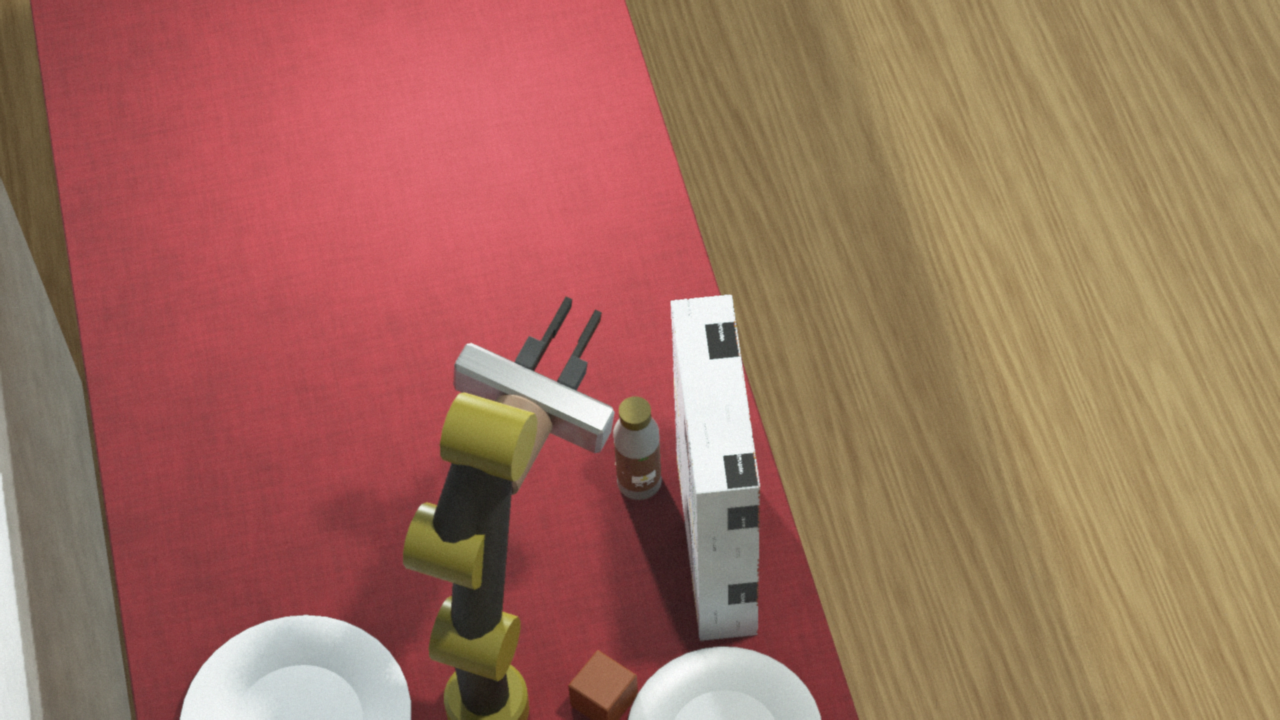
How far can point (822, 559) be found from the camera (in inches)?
130.29

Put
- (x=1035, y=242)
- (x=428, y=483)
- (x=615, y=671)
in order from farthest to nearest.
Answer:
(x=1035, y=242) → (x=428, y=483) → (x=615, y=671)

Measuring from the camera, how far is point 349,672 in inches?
92.13

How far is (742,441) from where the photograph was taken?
2.16 m

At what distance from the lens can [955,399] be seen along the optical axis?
344.0 cm

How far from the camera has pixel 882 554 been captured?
3.31 metres

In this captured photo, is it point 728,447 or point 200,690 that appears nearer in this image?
point 728,447

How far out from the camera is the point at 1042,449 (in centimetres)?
339.2

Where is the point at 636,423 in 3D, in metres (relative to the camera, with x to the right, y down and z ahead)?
(-0.003, 0.059, 2.338)

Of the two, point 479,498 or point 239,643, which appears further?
point 239,643

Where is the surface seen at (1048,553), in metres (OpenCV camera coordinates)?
(0.535, 0.253, 3.303)

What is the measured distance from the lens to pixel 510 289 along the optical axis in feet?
8.48

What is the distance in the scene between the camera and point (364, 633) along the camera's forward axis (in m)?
2.35

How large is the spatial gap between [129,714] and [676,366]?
4.080ft

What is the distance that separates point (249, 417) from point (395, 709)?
0.37 m

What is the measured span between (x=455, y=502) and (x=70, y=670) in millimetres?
865

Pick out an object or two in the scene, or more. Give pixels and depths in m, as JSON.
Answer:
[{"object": "cube", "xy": [603, 689], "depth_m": 2.280}, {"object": "bottle", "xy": [637, 450], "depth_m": 2.366}]

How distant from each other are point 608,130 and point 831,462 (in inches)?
33.29
